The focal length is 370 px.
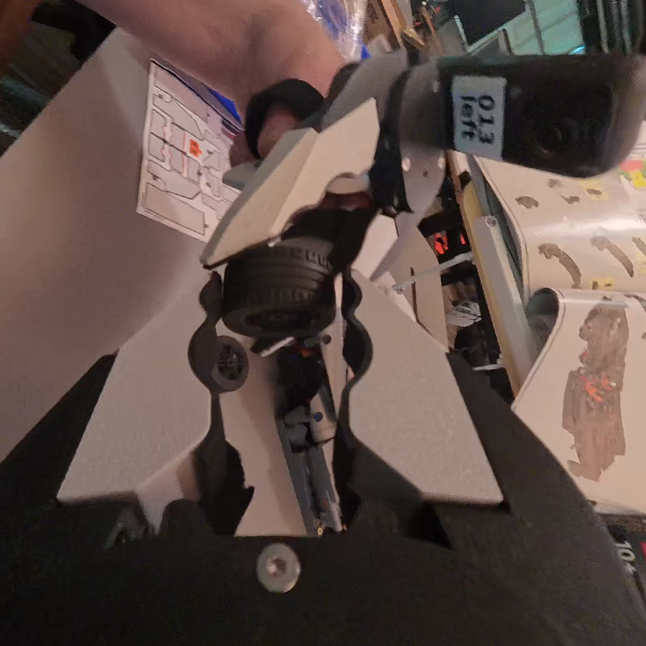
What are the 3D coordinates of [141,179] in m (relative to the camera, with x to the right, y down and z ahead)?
(-0.139, -0.109, 0.266)

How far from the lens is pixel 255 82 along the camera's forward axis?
217mm

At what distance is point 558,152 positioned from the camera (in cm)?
17.4

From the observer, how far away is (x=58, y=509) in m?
0.056

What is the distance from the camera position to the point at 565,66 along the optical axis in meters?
0.157

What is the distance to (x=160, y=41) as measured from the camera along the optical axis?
227mm

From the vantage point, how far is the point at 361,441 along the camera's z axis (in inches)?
2.88

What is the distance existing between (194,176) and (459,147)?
0.217m

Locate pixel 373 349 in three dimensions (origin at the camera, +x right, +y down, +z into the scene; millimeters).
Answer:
(12, 6, 96)

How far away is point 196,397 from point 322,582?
4.3 cm

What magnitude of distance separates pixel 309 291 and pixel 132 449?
3.06 inches

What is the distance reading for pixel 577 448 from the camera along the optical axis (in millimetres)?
444

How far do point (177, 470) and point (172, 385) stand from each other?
0.070ft

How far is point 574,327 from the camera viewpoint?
0.408 metres

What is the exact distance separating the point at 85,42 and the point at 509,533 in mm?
1375

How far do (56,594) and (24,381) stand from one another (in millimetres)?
178

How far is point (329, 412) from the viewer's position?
1.036 feet

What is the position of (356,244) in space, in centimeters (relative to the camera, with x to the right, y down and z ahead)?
(1.5, -3.9, 18.6)
